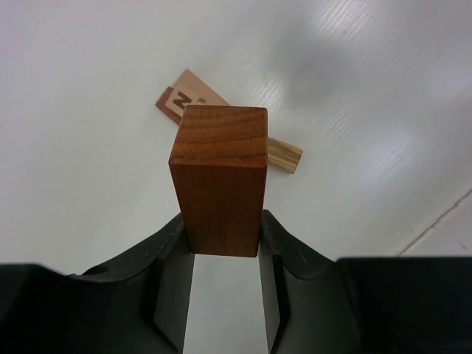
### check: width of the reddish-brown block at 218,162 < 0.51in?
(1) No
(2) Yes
1

